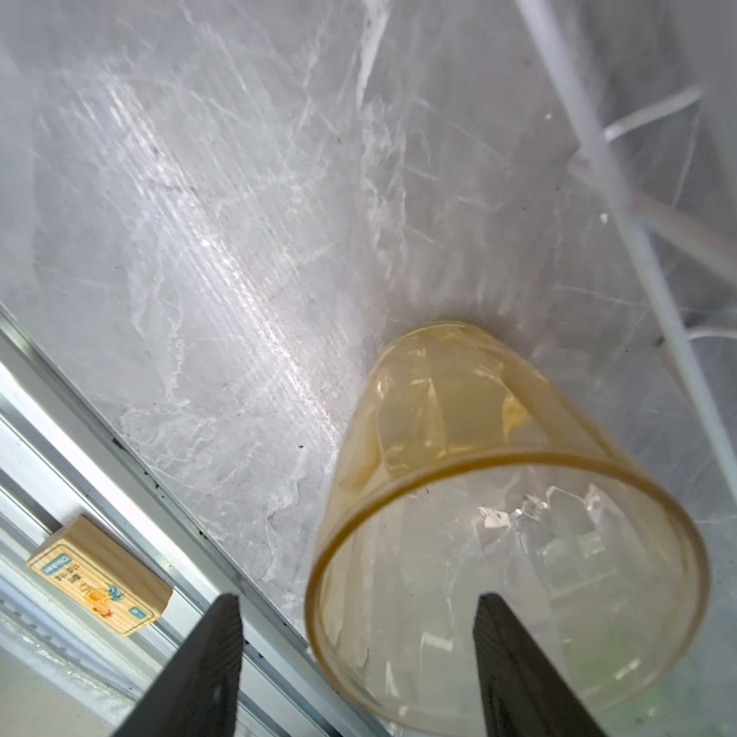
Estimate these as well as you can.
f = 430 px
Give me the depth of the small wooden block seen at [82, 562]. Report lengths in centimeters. 19.8
